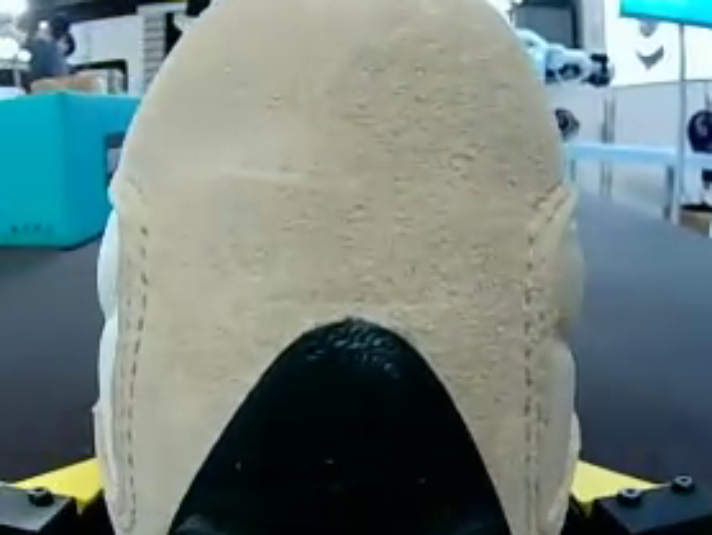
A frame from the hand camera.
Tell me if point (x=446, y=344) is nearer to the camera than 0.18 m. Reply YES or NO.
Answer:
YES.
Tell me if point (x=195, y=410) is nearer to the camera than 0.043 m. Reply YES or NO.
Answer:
NO.
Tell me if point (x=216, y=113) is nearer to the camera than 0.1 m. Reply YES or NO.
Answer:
YES.
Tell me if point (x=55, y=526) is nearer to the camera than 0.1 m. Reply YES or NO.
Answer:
YES.
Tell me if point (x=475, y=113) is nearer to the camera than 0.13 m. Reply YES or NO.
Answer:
YES.
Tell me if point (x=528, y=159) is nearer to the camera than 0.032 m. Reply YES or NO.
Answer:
NO.
